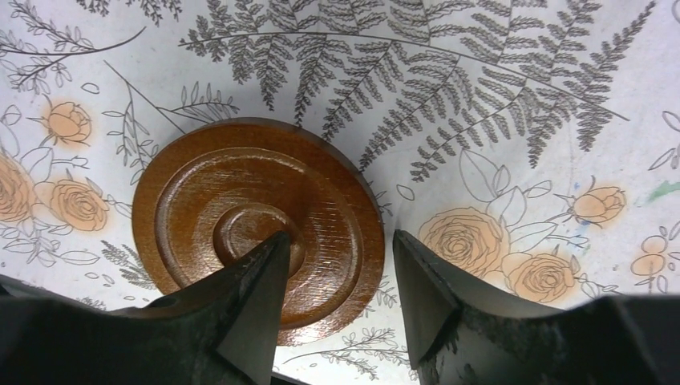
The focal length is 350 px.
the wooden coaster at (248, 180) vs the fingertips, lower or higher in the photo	higher
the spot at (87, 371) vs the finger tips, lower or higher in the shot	lower
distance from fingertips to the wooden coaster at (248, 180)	46 mm
